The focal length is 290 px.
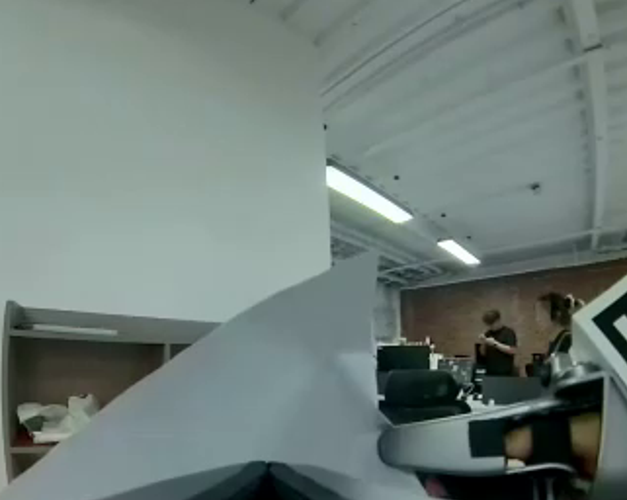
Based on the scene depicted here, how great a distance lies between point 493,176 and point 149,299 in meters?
3.169

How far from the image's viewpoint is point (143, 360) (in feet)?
1.908

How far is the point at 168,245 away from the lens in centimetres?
71.0

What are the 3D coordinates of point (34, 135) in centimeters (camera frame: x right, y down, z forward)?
(-64.8, -32.2, 53.1)

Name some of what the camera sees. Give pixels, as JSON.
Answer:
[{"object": "sheet", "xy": [227, 389]}]

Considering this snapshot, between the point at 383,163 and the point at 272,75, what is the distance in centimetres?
167.6

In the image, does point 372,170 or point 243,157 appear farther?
point 372,170

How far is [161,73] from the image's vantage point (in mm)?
840

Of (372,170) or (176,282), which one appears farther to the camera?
(372,170)

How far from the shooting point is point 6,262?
0.428 metres

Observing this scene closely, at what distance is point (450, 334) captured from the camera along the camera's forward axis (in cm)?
482.2

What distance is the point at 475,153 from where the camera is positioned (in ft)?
8.247

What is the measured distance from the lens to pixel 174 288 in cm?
68.8

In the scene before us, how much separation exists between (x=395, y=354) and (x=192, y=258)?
2469 mm

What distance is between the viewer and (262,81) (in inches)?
46.07

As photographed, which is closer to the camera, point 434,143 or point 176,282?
point 176,282

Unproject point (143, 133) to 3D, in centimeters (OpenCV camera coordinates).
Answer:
(-45.6, -34.6, 74.4)

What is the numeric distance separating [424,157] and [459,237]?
78.34 inches
